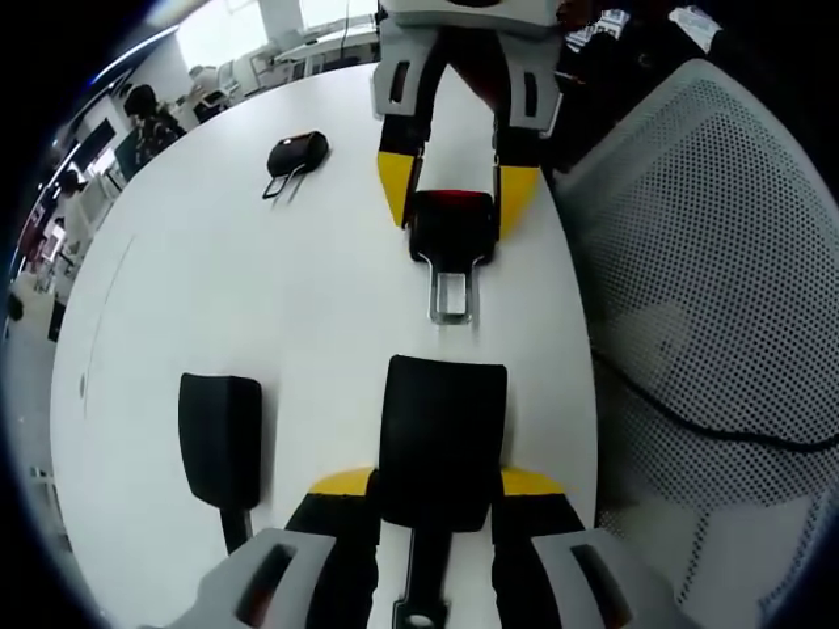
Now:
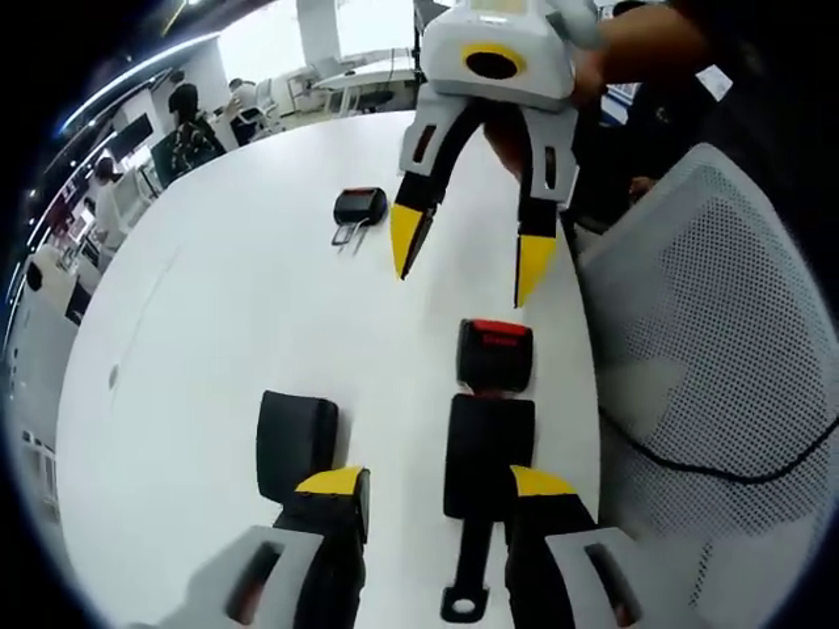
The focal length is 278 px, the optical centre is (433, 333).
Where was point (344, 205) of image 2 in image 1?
[278, 155]
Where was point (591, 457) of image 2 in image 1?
[587, 433]
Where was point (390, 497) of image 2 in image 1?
hidden
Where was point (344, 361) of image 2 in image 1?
[270, 326]
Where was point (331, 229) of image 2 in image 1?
[265, 184]
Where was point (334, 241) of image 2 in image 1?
[266, 194]
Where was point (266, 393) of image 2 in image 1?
[184, 377]
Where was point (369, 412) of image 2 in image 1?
[297, 386]
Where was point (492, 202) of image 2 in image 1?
[449, 134]
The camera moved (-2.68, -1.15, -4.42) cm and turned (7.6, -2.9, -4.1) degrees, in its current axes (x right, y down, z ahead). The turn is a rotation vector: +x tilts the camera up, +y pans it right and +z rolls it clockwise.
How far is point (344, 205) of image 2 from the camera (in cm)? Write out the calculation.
In image 1: (278, 155)
Lens distortion: too large to triangulate
Estimated depth ≈ 25.5 cm
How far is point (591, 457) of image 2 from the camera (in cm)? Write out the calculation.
In image 1: (587, 433)
Lens distortion: too large to triangulate
Estimated depth ≈ 15.9 cm
